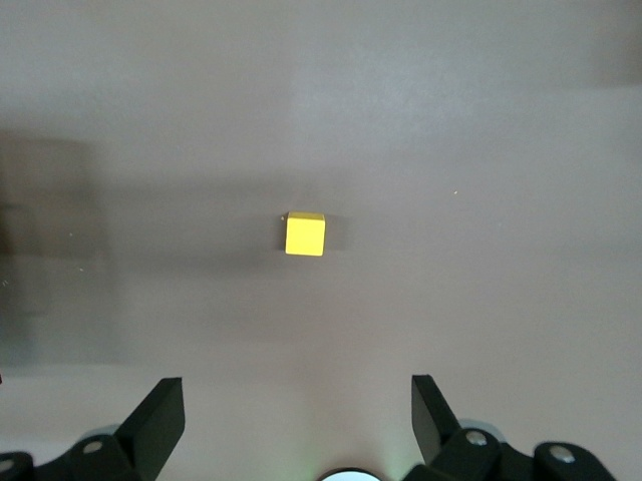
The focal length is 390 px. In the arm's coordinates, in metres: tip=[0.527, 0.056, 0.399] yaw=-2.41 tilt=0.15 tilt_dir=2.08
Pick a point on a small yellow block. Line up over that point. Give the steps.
Small yellow block: at (306, 225)
Where the gripper would land: (321, 217)
Offset right in the picture ≈ -0.019 m
Offset up in the picture ≈ -0.010 m
Picture right, in the arm's axes = (cos(yaw), sin(yaw)) = (cos(-2.41), sin(-2.41)) = (-0.744, -0.668)
Picture up, in the arm's axes = (-sin(yaw), cos(yaw)) = (0.668, -0.744)
Move = offset right × picture right + offset up × picture up = -0.019 × (-0.744, -0.668) + (-0.010) × (0.668, -0.744) = (0.007, 0.020) m
Goal = tip + move = (0.527, 0.056) + (0.007, 0.020) = (0.534, 0.076) m
Distance to move = √(0.007² + 0.020²) = 0.021 m
Lined up before moving (within 0.02 m)? 0.021 ≥ 0.02, so no
